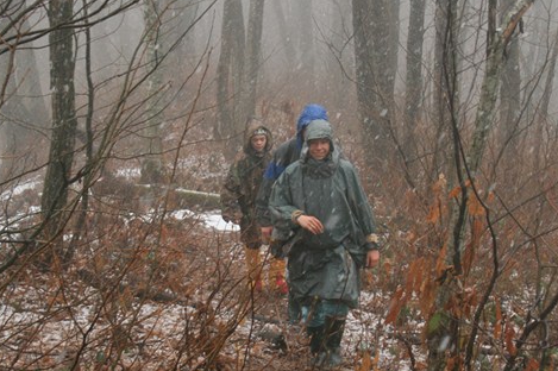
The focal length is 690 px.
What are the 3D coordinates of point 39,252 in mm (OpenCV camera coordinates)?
(-879, 247, 2537)

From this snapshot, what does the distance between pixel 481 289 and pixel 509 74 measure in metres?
6.68

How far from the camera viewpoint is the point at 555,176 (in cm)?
706

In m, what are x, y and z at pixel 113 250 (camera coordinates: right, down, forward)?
(-1.26, 0.50, 5.27)

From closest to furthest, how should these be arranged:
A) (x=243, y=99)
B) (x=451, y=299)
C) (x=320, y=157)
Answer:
(x=451, y=299), (x=320, y=157), (x=243, y=99)

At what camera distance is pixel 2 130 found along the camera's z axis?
17720mm

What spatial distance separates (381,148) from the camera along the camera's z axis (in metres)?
10.2

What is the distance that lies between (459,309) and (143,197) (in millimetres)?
6568

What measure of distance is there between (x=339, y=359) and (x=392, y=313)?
71.2 inches

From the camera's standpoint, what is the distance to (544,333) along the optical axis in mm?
3226

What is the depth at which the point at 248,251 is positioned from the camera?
6.36 m

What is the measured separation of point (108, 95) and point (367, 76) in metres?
7.92

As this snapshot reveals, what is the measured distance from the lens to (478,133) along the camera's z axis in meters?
3.21

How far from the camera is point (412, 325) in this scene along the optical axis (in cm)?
563

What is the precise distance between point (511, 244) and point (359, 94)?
481 cm

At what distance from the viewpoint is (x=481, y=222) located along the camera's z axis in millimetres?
2774

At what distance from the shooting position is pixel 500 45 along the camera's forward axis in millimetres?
3079

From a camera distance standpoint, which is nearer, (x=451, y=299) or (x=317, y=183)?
(x=451, y=299)

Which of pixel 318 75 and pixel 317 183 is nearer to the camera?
pixel 317 183

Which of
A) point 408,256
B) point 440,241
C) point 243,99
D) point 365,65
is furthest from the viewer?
point 243,99

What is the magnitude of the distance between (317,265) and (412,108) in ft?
18.6

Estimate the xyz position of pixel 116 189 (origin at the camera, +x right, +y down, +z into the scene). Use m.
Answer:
(-2.10, 0.05, 8.89)

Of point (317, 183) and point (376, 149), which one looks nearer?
point (317, 183)
